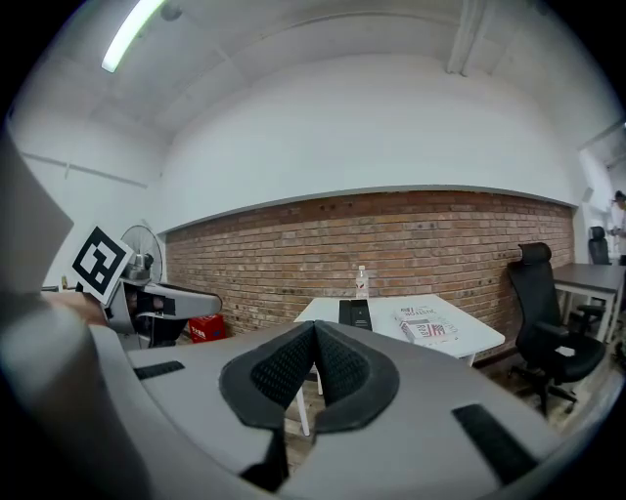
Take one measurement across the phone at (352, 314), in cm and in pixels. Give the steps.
Real size ≈ 11.8 cm
Edges: (338, 314), (369, 314)
Apparent size = 369 - 338 = 31 px
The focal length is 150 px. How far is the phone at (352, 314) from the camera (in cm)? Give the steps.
Distance = focal length · real size / apparent size = 150 · 11.8 / 31 = 57.1 cm
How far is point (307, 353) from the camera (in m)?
0.094
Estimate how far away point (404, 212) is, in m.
0.869
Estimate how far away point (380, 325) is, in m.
0.549
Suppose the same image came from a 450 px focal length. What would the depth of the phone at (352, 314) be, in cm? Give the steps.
Distance = focal length · real size / apparent size = 450 · 11.8 / 31 = 171.3 cm
